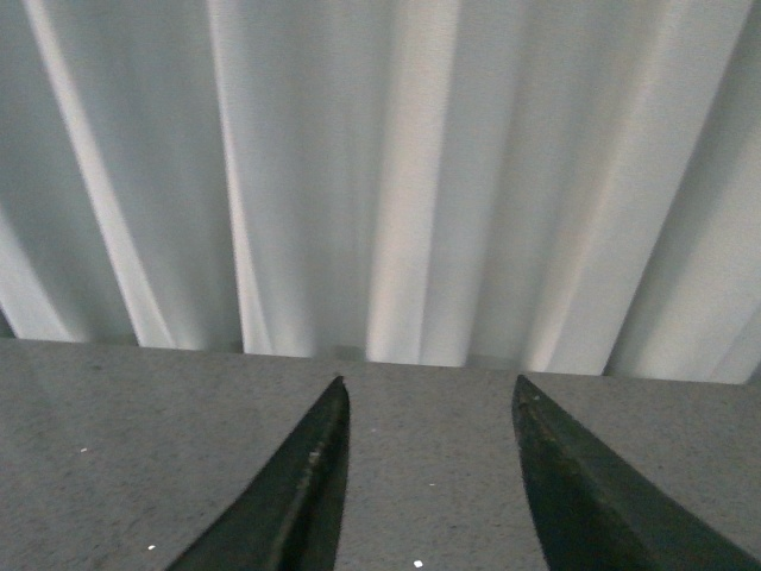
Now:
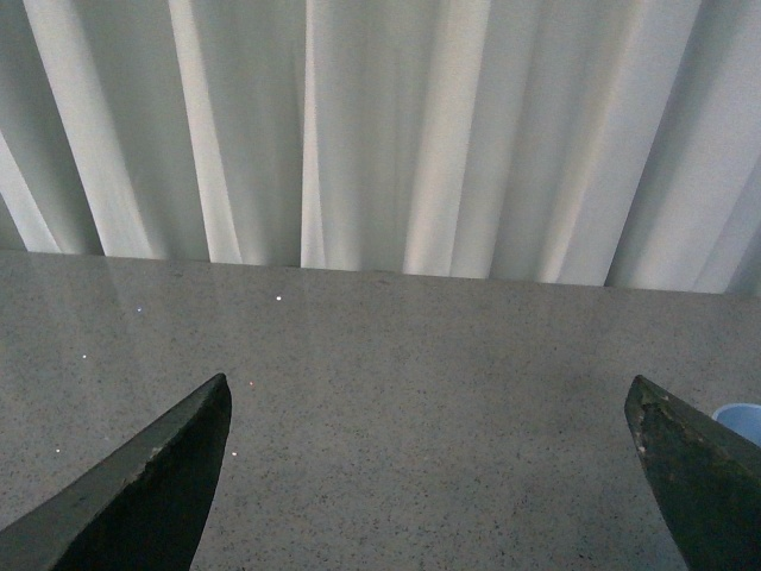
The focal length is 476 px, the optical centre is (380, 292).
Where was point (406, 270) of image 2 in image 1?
[368, 358]
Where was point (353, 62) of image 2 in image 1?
[286, 127]
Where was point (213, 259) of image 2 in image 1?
[142, 344]
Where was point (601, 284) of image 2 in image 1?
[598, 374]
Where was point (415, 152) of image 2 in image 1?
[372, 226]
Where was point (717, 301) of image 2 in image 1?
[739, 397]
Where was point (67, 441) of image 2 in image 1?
out of view
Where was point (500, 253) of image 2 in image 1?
[479, 336]
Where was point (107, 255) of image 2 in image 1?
[20, 337]
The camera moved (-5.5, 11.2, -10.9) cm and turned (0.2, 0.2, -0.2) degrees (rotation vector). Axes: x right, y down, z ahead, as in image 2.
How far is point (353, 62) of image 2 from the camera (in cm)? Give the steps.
Same point in image 1: (286, 127)
Lens distortion: small
Without the rotation = (286, 127) rotated by (-0.2, -0.2, 0.2) degrees = (285, 128)
Shift in x = 285 - 353 = -68 px
Pixels from centre = 285 - 380 = -95 px
Depth = (focal length · move right - pixels from centre · move ahead) / shift = (476 · (-5.5) - (-95) · (-10.9)) / (-68) = (-2618 - 1035.5) / (-68) = -3653.5 / (-68) = 53.7 cm
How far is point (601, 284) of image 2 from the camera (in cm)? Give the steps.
Same point in image 1: (598, 374)
Lens distortion: small
Without the rotation = (598, 374) rotated by (-0.2, -0.2, 0.2) degrees = (596, 376)
Shift in y = 376 - 284 = 92 px
Pixels from centre = 376 - 292 = 84 px
Depth = (focal length · move down - pixels from centre · move ahead) / shift = (476 · 11.2 - 84 · (-10.9)) / 92 = (5331.2 - (-915.6)) / 92 = 6246.8 / 92 = 67.9 cm
